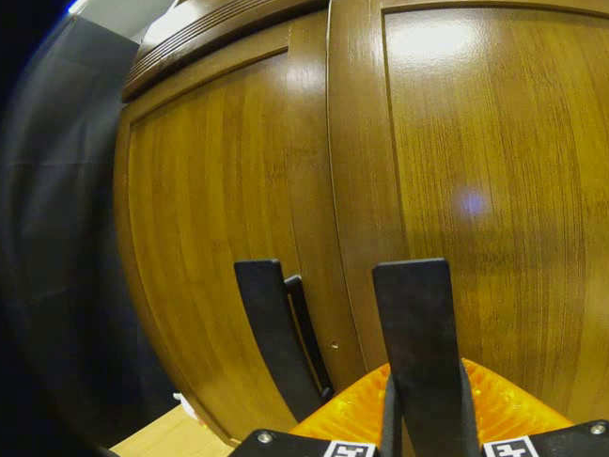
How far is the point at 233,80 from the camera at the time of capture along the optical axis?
11.60 inches

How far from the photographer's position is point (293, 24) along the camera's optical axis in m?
0.25

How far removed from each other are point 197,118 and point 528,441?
1.297 feet

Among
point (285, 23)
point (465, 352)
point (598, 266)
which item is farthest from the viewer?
point (285, 23)

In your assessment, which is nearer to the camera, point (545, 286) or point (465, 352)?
point (545, 286)

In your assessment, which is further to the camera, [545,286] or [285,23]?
[285,23]

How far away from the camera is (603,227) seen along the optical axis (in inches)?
3.90

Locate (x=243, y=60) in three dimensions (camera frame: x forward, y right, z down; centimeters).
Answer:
(28.6, -8.8, -20.2)

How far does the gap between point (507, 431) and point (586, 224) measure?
0.13m

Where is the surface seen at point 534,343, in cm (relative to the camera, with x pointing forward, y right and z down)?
(12.6, 12.7, 8.2)

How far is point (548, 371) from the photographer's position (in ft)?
0.40

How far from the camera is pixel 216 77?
0.31m

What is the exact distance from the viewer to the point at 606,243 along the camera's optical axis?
0.10m

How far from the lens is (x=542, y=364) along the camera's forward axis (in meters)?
0.12

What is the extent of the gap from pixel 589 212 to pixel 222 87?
36.2 cm

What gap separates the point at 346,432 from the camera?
0.08 metres

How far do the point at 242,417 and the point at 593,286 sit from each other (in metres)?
0.35

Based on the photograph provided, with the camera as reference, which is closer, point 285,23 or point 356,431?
point 356,431

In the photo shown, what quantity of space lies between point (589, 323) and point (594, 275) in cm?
3.7

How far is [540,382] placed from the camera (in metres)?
0.12

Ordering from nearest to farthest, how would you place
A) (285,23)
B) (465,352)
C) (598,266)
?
(598,266), (465,352), (285,23)

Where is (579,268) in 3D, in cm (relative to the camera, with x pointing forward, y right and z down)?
(10.9, 14.3, 2.7)
